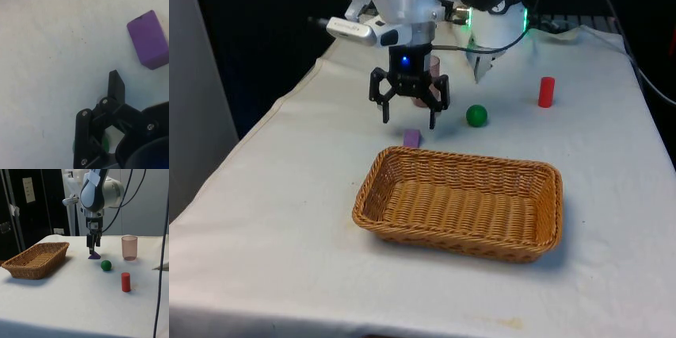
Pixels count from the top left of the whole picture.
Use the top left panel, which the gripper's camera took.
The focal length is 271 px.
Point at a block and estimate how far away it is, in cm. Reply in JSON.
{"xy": [150, 39], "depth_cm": 24.5}
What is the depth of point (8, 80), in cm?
29.7
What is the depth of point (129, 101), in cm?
31.5
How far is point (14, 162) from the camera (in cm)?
38.0
